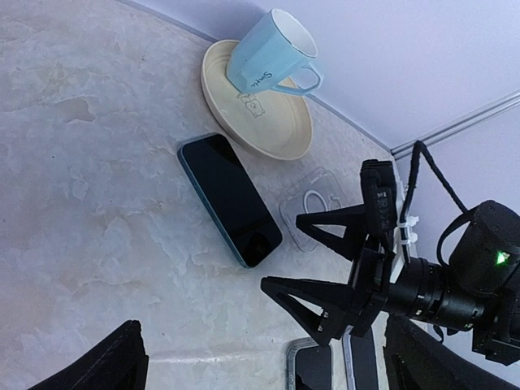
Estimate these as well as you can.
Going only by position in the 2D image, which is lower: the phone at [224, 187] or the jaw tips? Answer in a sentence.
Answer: In the 2D image, the jaw tips appear lower than the phone at [224, 187].
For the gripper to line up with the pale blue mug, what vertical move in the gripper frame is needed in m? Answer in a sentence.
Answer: According to the wrist camera, the pale blue mug sits relative to the claw's center line at 0.109 m up.
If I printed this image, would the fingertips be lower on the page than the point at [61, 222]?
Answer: Yes.
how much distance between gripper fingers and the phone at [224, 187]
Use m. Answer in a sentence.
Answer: Measured from the fingertips, the phone at [224, 187] is 0.222 m away.
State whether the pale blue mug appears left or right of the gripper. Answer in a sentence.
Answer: The pale blue mug is positioned to the gripper's right.
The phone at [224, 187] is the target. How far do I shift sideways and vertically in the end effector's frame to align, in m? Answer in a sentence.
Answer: To center the phone at [224, 187] on the tool axis, the gripper moves 0.039 m left and 0.039 m down.
